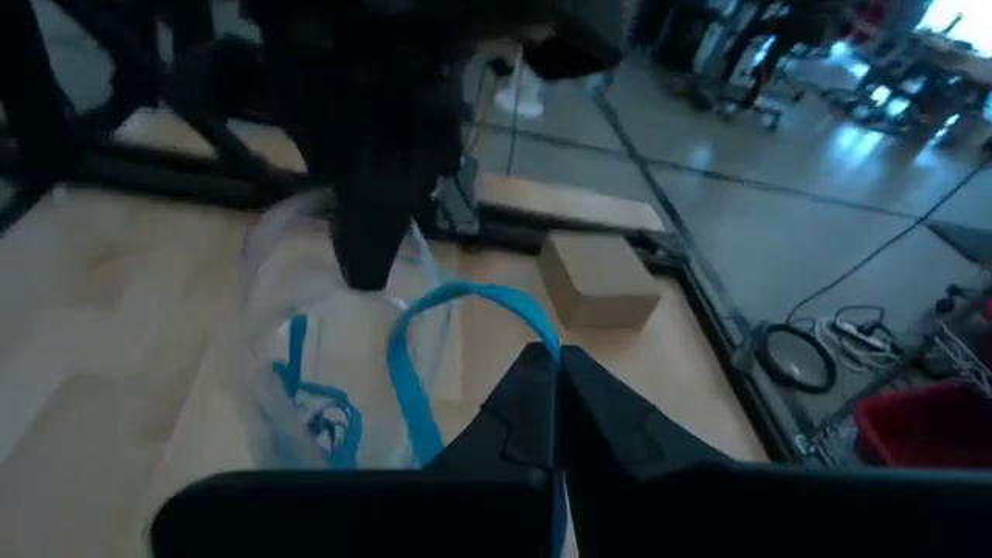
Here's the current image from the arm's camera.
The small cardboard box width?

about 12 centimetres

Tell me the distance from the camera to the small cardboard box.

about 54 centimetres

